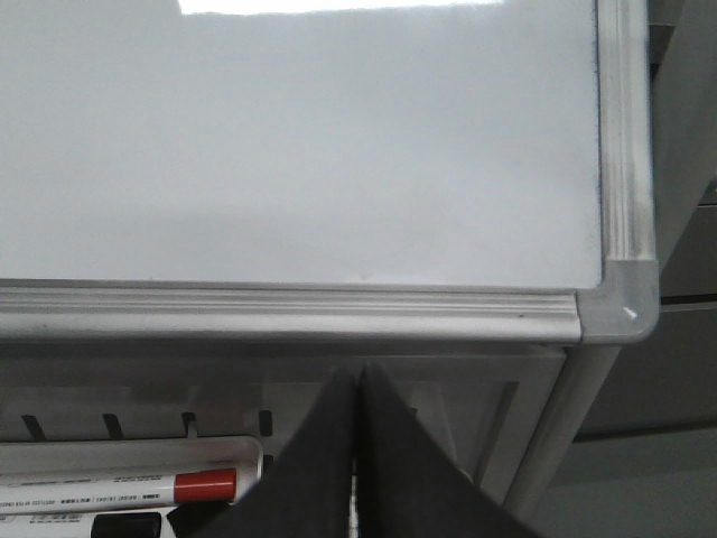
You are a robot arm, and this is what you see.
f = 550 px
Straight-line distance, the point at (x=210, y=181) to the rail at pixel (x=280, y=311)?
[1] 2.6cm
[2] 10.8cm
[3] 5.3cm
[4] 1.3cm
3
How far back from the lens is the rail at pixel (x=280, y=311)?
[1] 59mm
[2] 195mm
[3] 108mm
2
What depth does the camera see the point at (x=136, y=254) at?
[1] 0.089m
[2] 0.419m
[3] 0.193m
3
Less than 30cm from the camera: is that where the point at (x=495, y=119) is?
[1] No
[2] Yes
2
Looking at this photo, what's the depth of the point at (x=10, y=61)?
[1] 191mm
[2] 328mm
1
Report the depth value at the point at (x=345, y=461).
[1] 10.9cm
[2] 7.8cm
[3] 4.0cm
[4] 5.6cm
2
